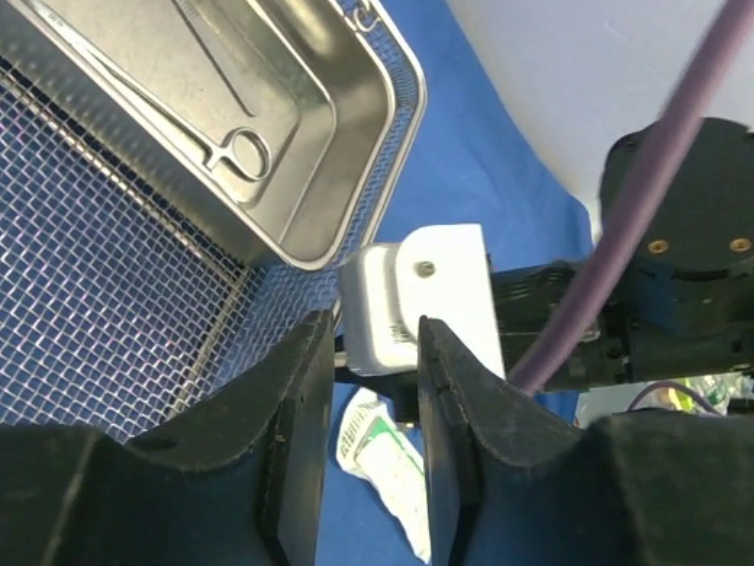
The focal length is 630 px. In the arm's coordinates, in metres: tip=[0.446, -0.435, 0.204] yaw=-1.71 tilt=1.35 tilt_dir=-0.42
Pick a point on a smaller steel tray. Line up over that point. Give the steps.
Smaller steel tray: at (200, 54)
Going straight down, the gripper lands at: (48, 380)
Error right in the image ~ 0.044 m
Error up in the image ~ 0.176 m
Image right, in the arm's axes = (cos(yaw), sin(yaw)) = (cos(-1.71), sin(-1.71)) = (-0.139, -0.990)
Image up, in the arm's axes = (-sin(yaw), cos(yaw)) = (0.990, -0.139)
Move = error right * image right + error up * image up = 0.044 * (-0.139, -0.990) + 0.176 * (0.990, -0.139) = (0.168, -0.068) m
Target = tip + move = (0.446, -0.435) + (0.168, -0.068) = (0.614, -0.503) m
Length of the move = sqrt(0.168**2 + (-0.068)**2) = 0.181 m
Lined up before moving (within 0.02 m)? 0.181 >= 0.02, so no
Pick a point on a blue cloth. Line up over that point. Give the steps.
Blue cloth: at (474, 180)
Going straight down, the gripper lands at: (48, 380)
Error right in the image ~ 0.343 m
Error up in the image ~ 0.213 m
Image right, in the arm's axes = (cos(yaw), sin(yaw)) = (cos(-1.71), sin(-1.71)) = (-0.139, -0.990)
Image up, in the arm's axes = (-sin(yaw), cos(yaw)) = (0.990, -0.139)
Move = error right * image right + error up * image up = 0.343 * (-0.139, -0.990) + 0.213 * (0.990, -0.139) = (0.163, -0.369) m
Target = tip + move = (0.446, -0.435) + (0.163, -0.369) = (0.609, -0.804) m
Length of the move = sqrt(0.163**2 + (-0.369)**2) = 0.403 m
Lined up before moving (within 0.02 m)? 0.403 >= 0.02, so no
